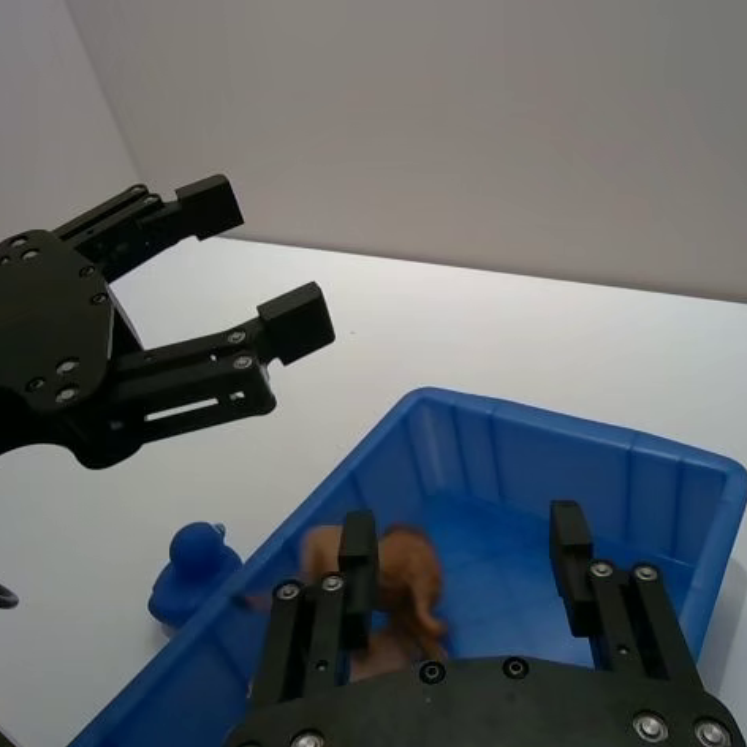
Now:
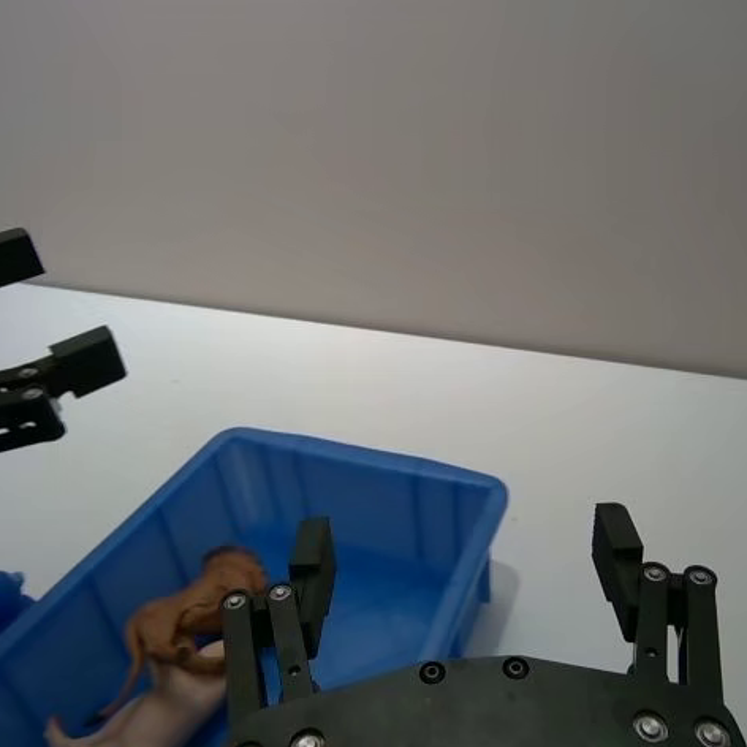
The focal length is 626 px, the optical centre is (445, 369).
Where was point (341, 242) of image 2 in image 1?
[522, 183]
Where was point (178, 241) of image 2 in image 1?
[352, 190]
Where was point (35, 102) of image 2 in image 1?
[219, 56]
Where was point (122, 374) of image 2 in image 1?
[331, 337]
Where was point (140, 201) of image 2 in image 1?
[315, 150]
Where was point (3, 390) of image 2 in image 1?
[213, 357]
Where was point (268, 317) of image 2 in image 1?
[442, 266]
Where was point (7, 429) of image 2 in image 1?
[215, 400]
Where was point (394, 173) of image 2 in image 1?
[587, 100]
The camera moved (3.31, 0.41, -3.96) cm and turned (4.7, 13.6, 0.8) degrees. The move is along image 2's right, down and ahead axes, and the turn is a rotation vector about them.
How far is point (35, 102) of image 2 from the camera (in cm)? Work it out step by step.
In image 1: (219, 56)
Lens distortion: small
Without the rotation = (219, 56) rotated by (-4.7, -13.6, -0.8) degrees = (40, 88)
Shift in y = 88 - 102 = -14 px
Pixels from centre = 88 - 369 = -281 px
Depth = (focal length * move down - pixels from centre * move ahead) / shift = (626 * 0.41 - (-281) * (-3.96)) / (-14) = (256.66 - 1112.76) / (-14) = -856.1 / (-14) = 61.1 cm
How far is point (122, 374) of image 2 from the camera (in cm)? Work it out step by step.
In image 1: (331, 337)
Lens distortion: small
Without the rotation = (331, 337) rotated by (-4.7, -13.6, -0.8) degrees = (167, 391)
Shift in x = 167 - 122 = 45 px
Pixels from centre = 167 - 445 = -278 px
Depth = (focal length * move right - pixels from centre * move ahead) / shift = (626 * 3.31 - (-278) * (-3.96)) / 45 = (2072.06 - 1100.88) / 45 = 971.18 / 45 = 21.6 cm
